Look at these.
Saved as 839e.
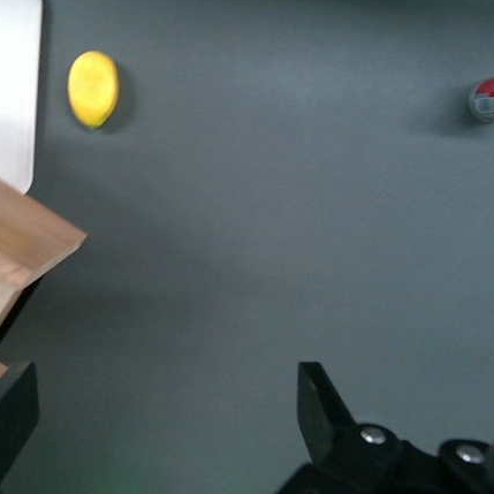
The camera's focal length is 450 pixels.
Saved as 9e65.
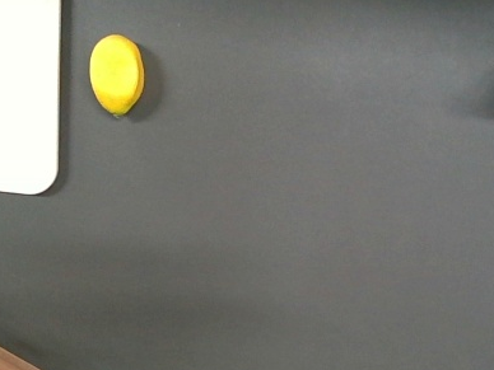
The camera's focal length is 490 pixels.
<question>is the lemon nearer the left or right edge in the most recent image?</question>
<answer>left</answer>
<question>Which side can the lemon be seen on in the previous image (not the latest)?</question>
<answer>left</answer>
